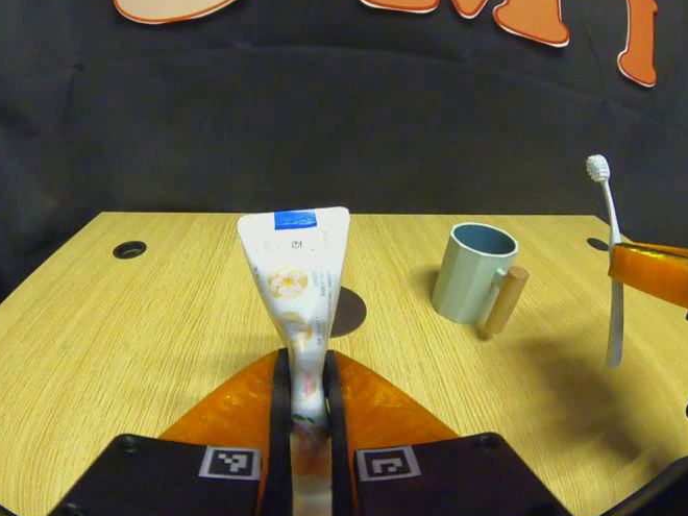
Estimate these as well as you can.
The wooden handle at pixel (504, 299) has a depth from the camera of 30.7cm.
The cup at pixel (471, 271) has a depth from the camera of 33.5cm.
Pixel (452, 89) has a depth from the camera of 46.8cm.
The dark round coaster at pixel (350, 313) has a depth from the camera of 38.1cm.
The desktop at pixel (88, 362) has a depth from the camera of 25.4cm.
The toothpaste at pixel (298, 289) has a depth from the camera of 11.8cm.
